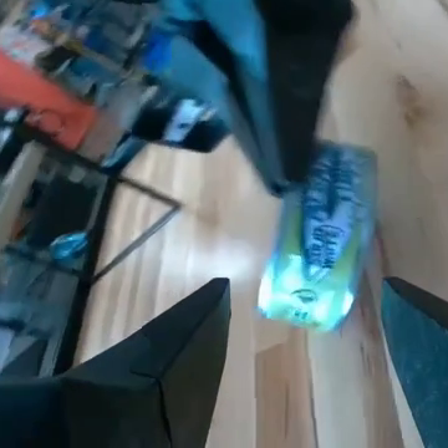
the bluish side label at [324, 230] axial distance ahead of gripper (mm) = 33
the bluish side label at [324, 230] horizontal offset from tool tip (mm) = right 7
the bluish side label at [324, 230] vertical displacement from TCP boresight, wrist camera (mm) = up 7
